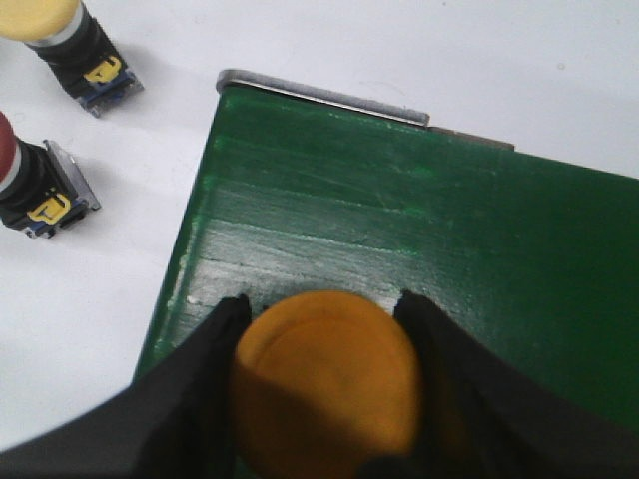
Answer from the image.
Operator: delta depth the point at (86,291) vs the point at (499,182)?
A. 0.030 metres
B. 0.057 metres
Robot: B.
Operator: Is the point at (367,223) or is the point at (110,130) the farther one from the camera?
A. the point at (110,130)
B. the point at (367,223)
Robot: A.
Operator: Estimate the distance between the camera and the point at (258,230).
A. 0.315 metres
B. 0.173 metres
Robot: B.
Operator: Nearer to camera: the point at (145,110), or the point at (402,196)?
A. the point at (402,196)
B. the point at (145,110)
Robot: A.
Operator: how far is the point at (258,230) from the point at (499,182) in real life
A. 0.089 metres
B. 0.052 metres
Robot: A.
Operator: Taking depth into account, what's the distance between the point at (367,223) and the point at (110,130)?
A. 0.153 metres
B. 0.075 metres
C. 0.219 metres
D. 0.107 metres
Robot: A.
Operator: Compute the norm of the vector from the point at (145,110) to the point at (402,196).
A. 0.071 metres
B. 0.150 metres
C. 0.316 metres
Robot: B.
